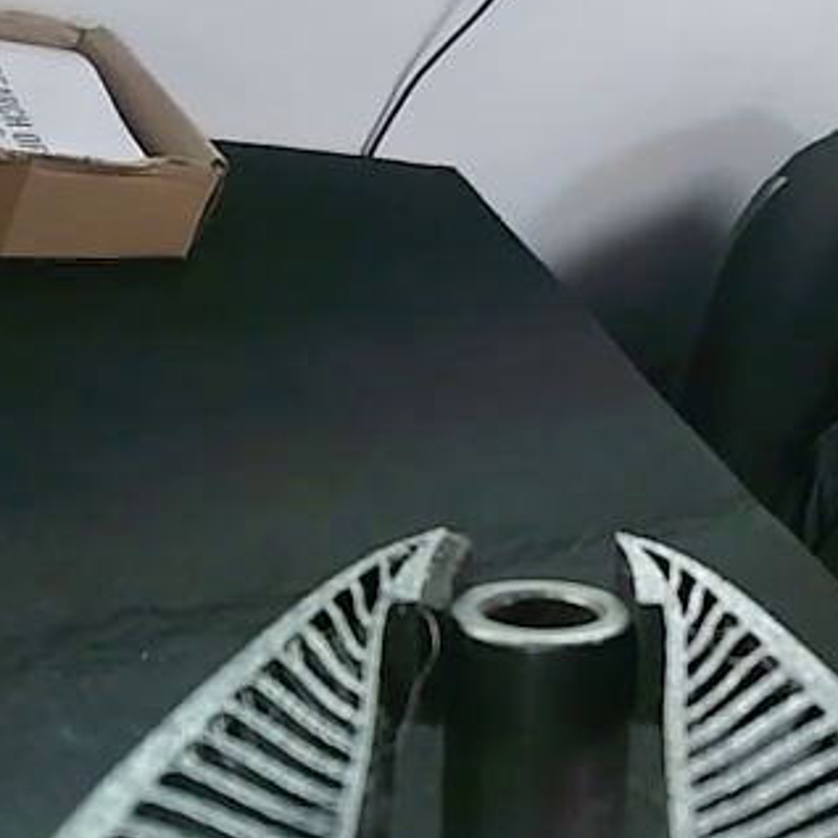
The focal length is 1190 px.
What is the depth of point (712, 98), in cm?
90.1
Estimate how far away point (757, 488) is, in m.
0.893
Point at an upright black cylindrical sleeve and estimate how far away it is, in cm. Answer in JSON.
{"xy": [538, 768], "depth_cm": 11.7}
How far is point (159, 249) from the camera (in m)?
0.519
